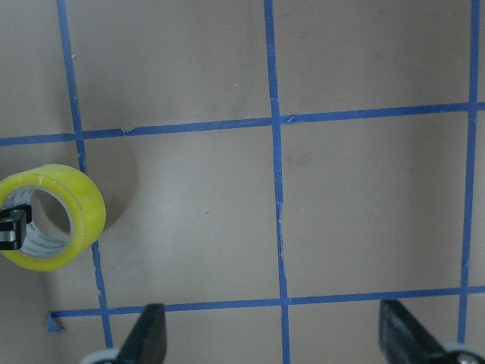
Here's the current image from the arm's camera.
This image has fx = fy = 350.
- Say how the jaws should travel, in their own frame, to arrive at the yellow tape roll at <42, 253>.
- Go 24.5 centimetres to the left, 5.2 centimetres down and 24.0 centimetres forward.
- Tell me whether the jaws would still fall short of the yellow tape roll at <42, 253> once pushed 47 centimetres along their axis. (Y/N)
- N.
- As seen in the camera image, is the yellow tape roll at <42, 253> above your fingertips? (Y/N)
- Y.
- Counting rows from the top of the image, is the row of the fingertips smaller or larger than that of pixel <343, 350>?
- The row number is smaller for the fingertips.
